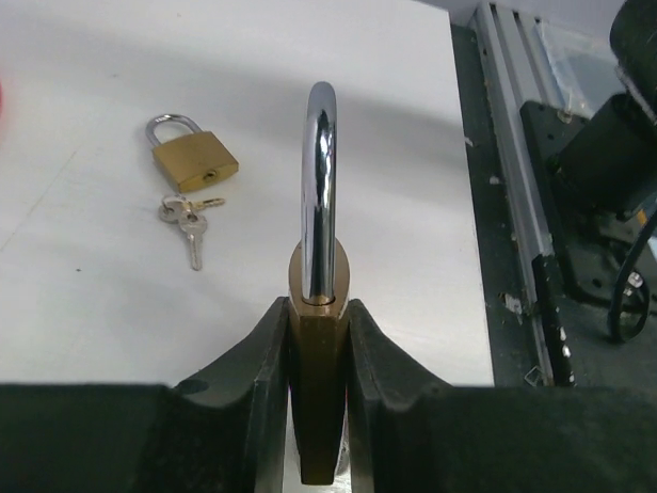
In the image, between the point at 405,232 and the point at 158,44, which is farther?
the point at 158,44

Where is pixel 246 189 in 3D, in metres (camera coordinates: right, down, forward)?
(-0.047, -0.033, 0.238)

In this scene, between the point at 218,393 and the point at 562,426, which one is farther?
the point at 218,393

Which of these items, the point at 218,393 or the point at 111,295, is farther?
the point at 111,295

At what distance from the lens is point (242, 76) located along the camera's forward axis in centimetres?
30.1

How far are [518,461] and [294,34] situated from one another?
1.242ft

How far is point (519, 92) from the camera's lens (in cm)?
38.5

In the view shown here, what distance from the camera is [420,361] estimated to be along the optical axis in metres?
0.200

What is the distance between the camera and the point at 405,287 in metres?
0.224

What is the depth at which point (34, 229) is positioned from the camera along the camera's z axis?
19.3 cm

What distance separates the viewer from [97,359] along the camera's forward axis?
6.54 inches

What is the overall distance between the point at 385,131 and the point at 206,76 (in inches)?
5.21

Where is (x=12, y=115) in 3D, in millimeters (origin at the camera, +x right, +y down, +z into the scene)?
(-177, -73, 231)

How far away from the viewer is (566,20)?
504mm

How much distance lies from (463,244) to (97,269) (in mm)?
199

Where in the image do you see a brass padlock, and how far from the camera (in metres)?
(319,387), 0.098 metres

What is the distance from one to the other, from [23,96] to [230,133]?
0.119m

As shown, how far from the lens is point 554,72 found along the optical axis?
423 mm
